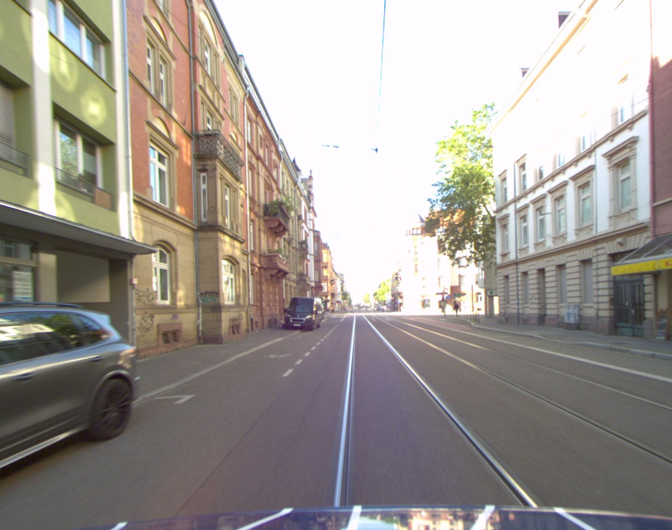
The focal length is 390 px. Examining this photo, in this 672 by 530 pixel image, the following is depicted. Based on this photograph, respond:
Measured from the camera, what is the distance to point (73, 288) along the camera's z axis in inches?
479

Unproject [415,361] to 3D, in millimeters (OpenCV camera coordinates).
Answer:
(2296, 2818, 10957)

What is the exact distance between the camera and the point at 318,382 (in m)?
8.51

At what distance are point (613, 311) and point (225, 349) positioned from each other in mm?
16622

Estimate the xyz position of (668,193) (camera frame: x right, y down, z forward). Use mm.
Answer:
(11722, -2478, 13531)

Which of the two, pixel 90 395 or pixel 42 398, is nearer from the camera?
pixel 42 398

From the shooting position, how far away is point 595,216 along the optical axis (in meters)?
17.7

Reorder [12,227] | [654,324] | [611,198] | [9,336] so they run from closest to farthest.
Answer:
[9,336] < [12,227] < [654,324] < [611,198]

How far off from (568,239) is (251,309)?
740 inches

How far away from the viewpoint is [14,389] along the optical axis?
3.64 meters

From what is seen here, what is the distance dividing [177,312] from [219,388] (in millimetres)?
7621

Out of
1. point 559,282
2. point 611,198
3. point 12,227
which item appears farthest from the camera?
point 559,282

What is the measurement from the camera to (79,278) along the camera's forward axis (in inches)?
480

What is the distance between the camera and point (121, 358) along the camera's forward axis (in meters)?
5.34

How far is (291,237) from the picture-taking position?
139 feet

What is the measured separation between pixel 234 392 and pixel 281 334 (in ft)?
56.2

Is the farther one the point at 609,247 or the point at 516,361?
the point at 609,247

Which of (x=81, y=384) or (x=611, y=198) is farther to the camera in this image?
(x=611, y=198)

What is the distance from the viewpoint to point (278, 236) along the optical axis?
3384 centimetres

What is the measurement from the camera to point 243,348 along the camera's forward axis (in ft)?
53.2

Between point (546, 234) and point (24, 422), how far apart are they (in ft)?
79.3

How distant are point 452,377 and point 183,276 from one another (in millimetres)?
11794

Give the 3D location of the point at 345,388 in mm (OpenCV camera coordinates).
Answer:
(211, 2565, 7848)
